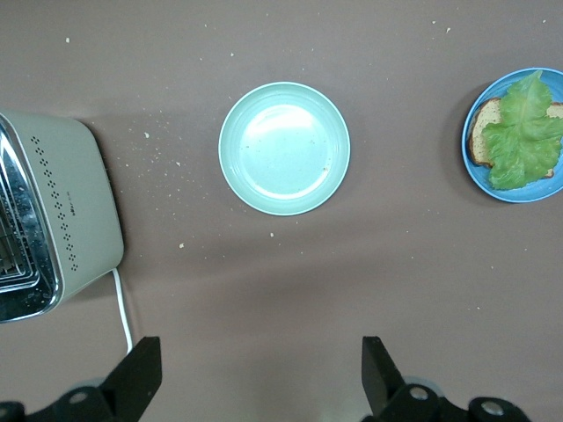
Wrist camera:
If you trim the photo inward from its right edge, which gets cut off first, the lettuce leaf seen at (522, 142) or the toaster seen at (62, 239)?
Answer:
the lettuce leaf
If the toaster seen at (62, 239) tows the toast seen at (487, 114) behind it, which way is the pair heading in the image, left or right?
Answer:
left
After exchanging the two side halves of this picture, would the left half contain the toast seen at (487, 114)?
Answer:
yes
